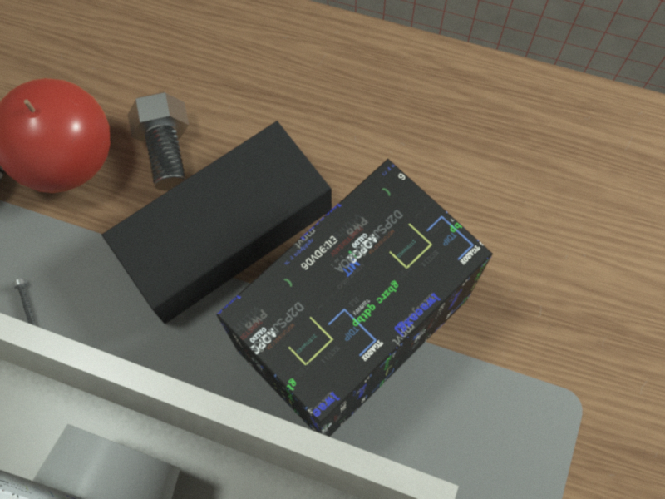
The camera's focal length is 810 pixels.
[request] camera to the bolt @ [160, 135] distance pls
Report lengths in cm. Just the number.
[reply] 49.3
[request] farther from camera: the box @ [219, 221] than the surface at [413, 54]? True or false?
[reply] false
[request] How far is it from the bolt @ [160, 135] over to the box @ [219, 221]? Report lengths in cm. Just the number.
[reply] 7.4
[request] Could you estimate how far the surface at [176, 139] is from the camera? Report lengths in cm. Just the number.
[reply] 49.6
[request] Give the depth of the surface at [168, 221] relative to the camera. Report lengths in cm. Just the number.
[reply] 46.0
